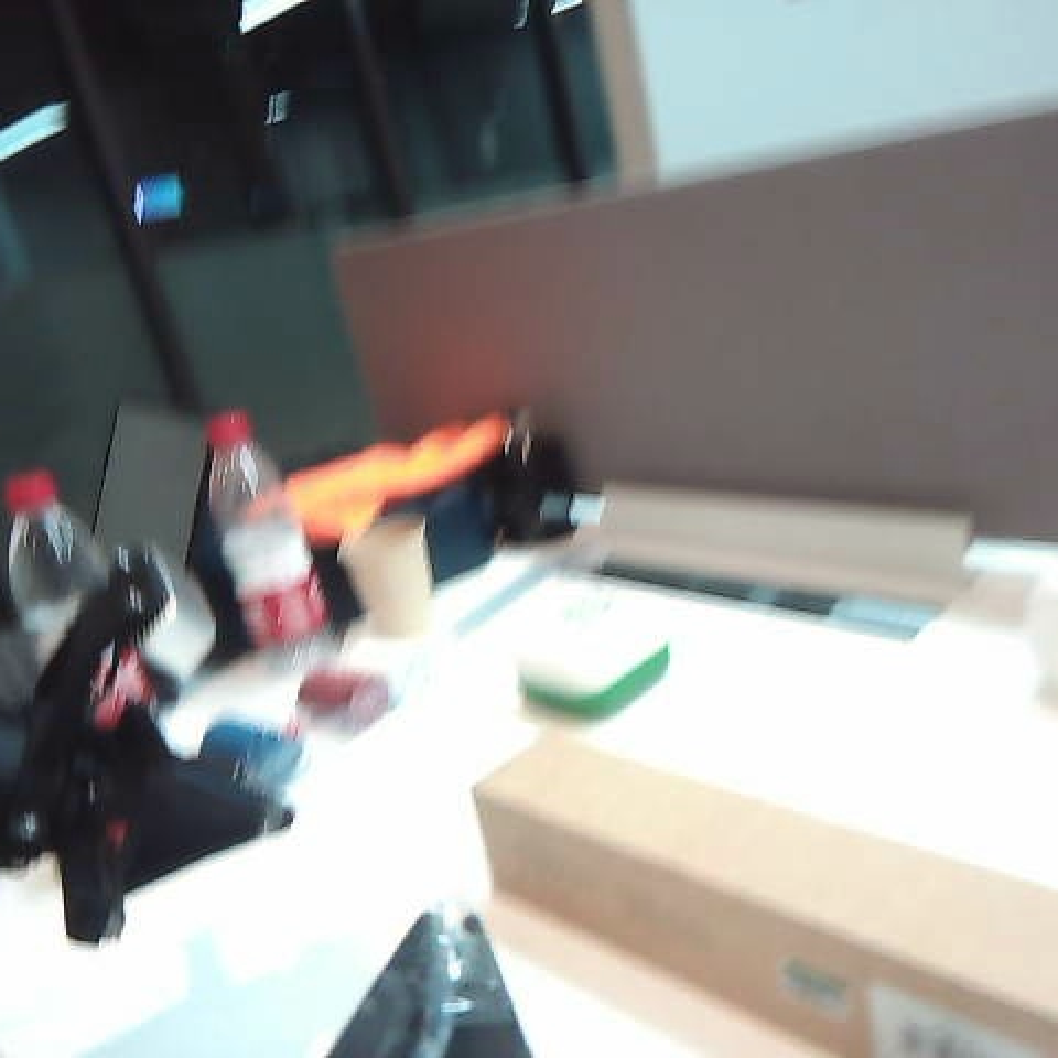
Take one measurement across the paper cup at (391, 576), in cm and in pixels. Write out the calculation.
Real size ≈ 6.4 cm
Edges: (354, 581), (428, 573)
Size in pixels = sqrt((428 - 354)^2 + (581 - 573)^2) = 74 px
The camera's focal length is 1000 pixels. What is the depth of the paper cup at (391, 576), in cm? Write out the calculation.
Distance from the camera = focal length * real size / size in pixels = 1000 * 6.4 / 74 = 86.5 cm
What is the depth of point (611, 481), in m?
1.022
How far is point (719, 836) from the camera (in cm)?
43.7
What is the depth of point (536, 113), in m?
3.801
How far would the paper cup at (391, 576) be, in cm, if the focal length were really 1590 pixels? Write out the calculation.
Distance from the camera = focal length * real size / size in pixels = 1590 * 6.4 / 74 = 137.5 cm
